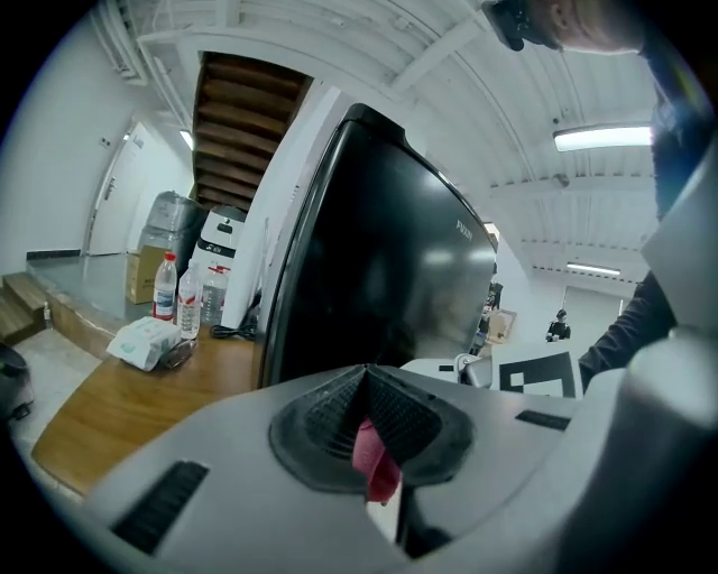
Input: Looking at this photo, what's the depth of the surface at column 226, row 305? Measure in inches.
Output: 39.4 inches
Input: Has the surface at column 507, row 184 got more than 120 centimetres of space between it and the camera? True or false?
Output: True
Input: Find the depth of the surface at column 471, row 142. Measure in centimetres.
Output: 143.1 centimetres
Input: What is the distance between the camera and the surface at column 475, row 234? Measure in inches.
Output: 10.1 inches
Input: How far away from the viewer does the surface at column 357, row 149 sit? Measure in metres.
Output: 0.128 metres
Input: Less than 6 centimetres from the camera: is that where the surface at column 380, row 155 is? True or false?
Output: False
